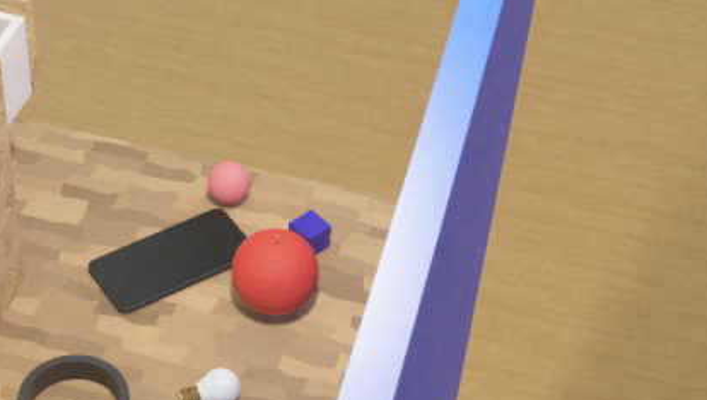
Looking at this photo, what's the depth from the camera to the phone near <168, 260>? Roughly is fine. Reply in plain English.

Estimated at 142 cm.

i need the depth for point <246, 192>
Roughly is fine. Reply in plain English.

148 cm.

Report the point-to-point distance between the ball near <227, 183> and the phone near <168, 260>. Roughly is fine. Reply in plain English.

That's roughly 9 cm.

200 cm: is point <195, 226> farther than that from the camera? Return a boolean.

False

